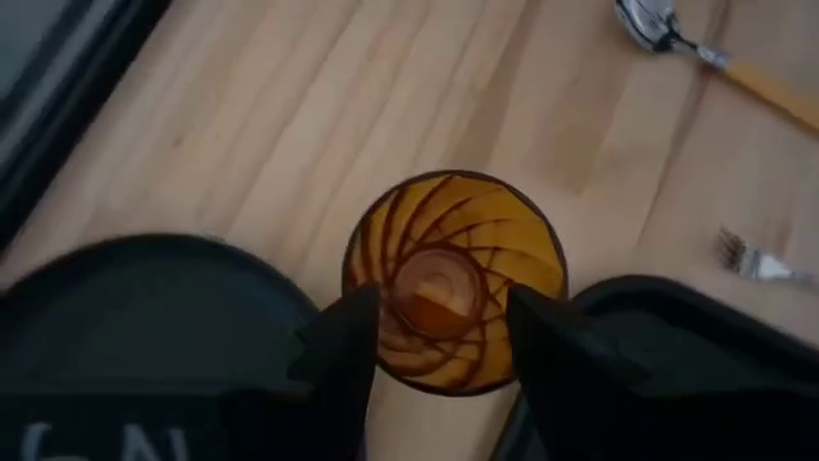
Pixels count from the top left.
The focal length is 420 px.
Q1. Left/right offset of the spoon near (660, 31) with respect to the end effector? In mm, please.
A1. right: 171 mm

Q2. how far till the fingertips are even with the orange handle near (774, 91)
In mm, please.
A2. about 222 mm

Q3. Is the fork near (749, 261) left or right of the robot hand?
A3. right

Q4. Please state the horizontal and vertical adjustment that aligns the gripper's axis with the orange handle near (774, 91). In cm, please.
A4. right: 25.4 cm / up: 5.1 cm

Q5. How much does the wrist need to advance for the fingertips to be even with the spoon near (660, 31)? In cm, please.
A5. about 23.9 cm

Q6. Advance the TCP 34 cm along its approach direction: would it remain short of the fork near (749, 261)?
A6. no

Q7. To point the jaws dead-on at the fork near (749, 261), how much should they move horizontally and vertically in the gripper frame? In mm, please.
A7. right: 217 mm / down: 57 mm

